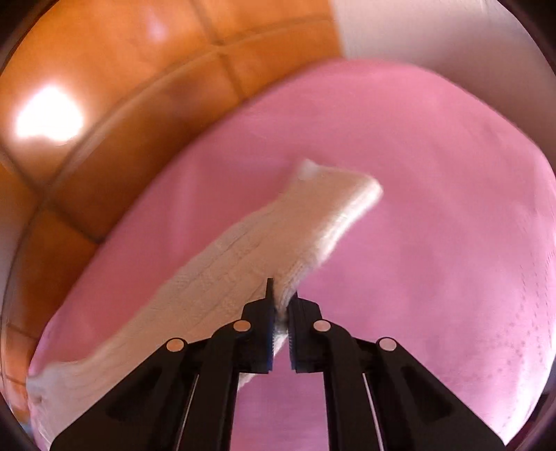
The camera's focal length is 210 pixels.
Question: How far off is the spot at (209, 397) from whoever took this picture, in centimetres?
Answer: 4.6 cm

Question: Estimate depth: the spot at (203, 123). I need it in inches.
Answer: 11.7 in

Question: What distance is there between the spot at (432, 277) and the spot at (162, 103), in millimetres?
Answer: 368 mm

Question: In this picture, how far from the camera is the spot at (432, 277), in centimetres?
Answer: 12.1 cm

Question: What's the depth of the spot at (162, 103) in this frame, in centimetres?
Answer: 23.2 cm

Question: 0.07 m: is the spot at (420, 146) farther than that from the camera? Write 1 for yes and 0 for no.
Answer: 1

